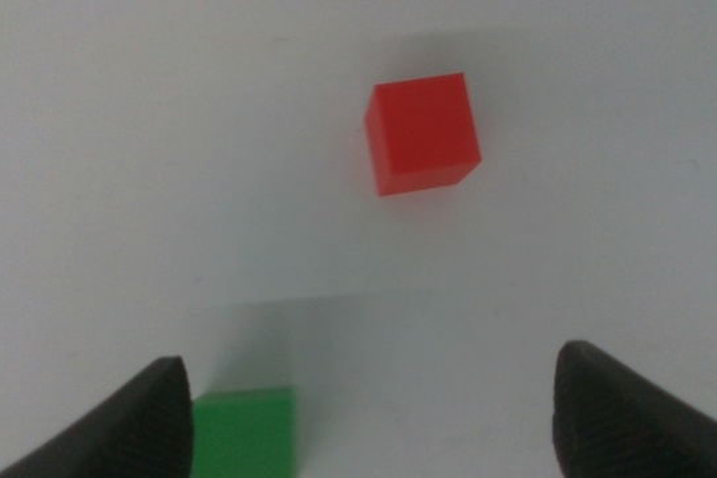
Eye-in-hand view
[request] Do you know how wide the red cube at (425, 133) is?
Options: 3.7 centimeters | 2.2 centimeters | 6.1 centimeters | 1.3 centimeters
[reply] 6.1 centimeters
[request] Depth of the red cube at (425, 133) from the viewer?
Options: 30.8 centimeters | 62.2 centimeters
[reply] 30.8 centimeters
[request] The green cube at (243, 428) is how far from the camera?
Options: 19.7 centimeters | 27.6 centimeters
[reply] 27.6 centimeters
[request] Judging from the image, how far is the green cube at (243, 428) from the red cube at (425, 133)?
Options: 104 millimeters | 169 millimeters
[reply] 169 millimeters
